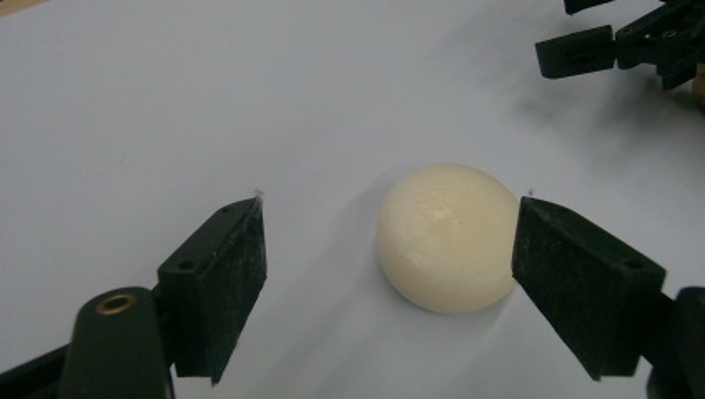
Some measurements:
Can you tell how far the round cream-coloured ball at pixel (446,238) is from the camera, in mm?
147 millimetres.
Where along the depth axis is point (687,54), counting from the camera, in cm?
19.4 centimetres.
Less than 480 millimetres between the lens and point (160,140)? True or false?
True.
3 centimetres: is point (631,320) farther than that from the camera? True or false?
True.
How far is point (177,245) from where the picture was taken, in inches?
7.0 inches.
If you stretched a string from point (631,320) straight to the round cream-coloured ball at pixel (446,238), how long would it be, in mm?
83 millimetres.
